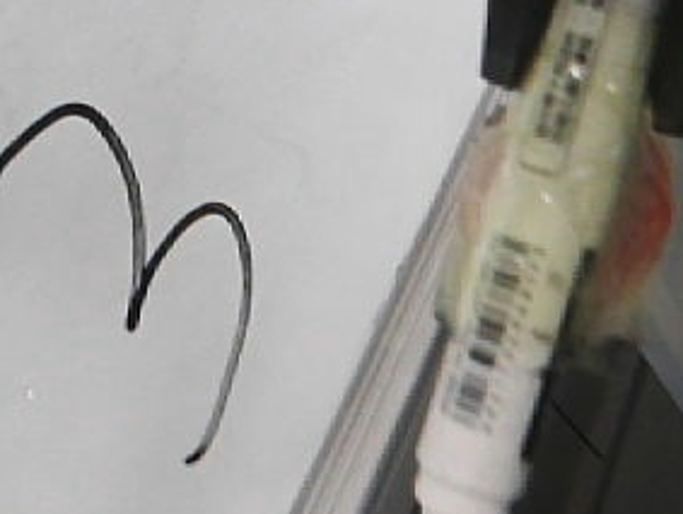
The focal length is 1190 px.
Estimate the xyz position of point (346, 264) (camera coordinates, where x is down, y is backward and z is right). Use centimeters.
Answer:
(0.2, -35.0, 0.1)

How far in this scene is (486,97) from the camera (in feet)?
1.24

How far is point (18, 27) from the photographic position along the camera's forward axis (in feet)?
1.07

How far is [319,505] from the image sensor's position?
1.095 ft

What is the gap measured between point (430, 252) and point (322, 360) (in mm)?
48

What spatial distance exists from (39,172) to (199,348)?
2.39 inches

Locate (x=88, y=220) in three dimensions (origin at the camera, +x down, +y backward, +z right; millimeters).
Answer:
(-9, -325, -66)

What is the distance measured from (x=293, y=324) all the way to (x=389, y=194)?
51 millimetres

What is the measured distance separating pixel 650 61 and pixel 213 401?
0.21 meters

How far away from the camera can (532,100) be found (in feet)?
0.47

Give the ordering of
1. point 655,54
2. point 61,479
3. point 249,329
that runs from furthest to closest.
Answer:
point 249,329
point 61,479
point 655,54

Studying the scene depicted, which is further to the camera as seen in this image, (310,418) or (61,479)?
(310,418)

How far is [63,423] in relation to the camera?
1.028 feet

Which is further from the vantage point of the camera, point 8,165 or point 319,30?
point 319,30

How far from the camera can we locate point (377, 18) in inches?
14.51

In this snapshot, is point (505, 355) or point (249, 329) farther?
point (249, 329)

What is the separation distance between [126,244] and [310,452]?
0.08m

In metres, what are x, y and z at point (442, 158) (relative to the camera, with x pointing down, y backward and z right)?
(-0.031, -0.369, 0.031)

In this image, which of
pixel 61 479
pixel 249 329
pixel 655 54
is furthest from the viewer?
pixel 249 329

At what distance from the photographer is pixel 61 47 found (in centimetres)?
33.0

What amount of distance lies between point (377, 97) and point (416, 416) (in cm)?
9.7

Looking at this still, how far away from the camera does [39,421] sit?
311 millimetres

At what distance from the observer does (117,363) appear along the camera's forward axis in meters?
0.32
